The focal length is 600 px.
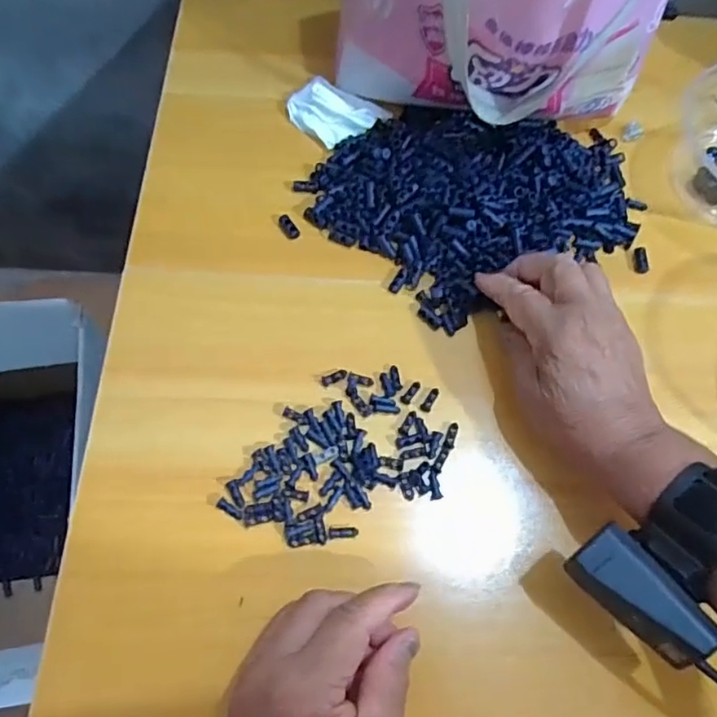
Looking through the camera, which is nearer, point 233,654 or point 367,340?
point 233,654

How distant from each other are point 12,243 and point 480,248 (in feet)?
2.568

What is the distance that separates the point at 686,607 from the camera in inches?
11.26

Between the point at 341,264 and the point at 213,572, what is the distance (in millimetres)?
218

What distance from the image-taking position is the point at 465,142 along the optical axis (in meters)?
0.459

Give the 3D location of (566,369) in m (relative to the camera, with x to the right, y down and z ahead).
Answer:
(0.118, 0.006, 0.340)

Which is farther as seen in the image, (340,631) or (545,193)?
(545,193)

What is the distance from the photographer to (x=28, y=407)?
90.6 cm

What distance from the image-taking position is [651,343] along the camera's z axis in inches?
16.27

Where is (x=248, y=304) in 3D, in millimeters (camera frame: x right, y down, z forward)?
(-75, -37, 411)

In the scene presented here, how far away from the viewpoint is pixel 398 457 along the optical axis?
37.1 cm

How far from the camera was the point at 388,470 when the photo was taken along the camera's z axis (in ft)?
1.204

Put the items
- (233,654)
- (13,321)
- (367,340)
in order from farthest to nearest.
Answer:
(13,321), (367,340), (233,654)

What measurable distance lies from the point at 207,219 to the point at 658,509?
0.342 m

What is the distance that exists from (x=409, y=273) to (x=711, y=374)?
0.212 m

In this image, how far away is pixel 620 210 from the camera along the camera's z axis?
44.2cm

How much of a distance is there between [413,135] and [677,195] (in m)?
0.205

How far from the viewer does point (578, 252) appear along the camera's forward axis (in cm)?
43.8

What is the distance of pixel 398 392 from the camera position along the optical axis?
1.272 feet

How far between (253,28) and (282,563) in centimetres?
43.8

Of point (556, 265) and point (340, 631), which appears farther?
point (556, 265)

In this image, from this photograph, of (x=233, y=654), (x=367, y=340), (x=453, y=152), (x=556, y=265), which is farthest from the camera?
(x=453, y=152)

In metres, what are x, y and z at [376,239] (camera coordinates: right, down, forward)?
(0.012, -0.084, 0.425)
